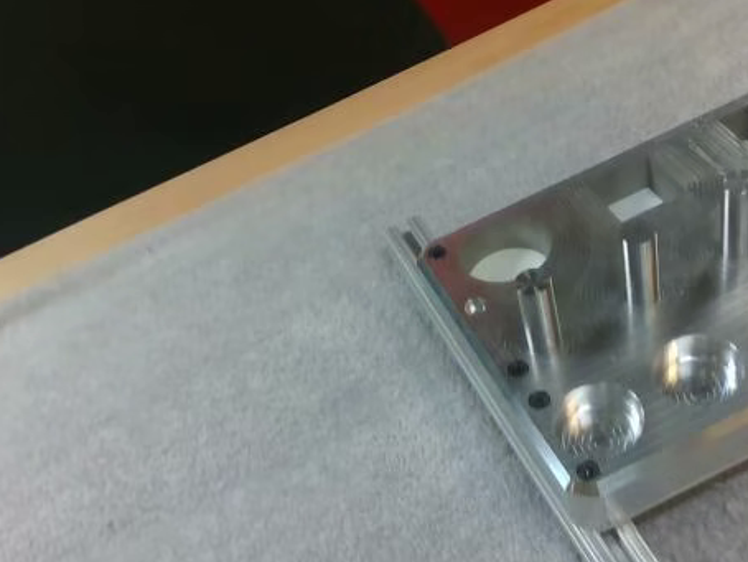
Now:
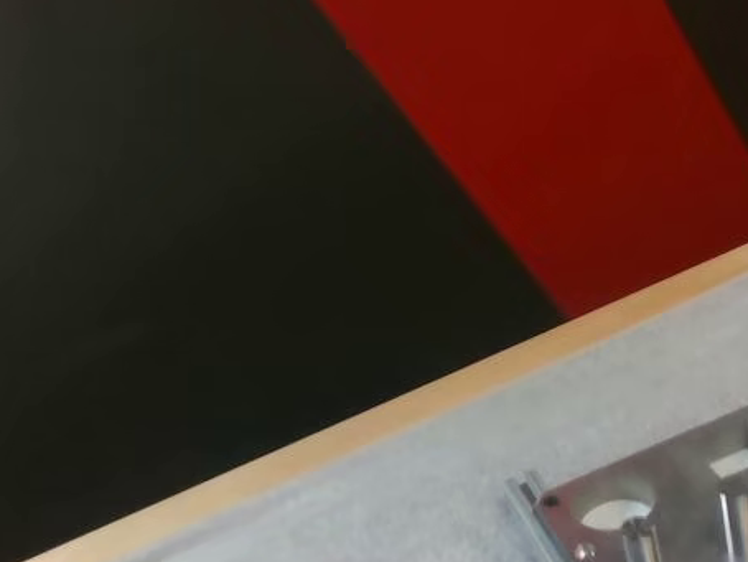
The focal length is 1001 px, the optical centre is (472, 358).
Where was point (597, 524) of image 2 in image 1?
[487, 277]
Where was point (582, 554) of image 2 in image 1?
[472, 309]
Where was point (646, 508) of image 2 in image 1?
[540, 257]
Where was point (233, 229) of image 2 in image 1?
out of view
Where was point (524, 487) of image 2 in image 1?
[408, 236]
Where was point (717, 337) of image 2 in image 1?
[616, 62]
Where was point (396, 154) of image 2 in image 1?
out of view
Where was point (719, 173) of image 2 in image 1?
out of view
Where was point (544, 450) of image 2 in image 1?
[428, 195]
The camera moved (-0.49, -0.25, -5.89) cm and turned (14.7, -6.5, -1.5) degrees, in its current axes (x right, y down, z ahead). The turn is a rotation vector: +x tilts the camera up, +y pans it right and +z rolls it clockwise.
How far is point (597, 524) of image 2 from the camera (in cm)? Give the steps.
Match in image 1: (487, 277)
Lens distortion: small
Corrected for the turn = (487, 277) rotated by (-14.7, 6.5, 1.5) degrees = (602, 538)
Shift in y = 538 − 524 = 14 px
Pixels from centre = 538 − 358 = 180 px
Depth = (focal length × move down − pixels from centre × move ahead) / shift = (1001 × (-0.25) − 180 × (-5.89)) / 14 = (-250.25 − (-1060.2)) / 14 = 809.95 / 14 = 57.9 cm
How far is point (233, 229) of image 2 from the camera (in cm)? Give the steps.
Match in image 1: out of view, so can't triangulate
Depth ≈ 93.2 cm
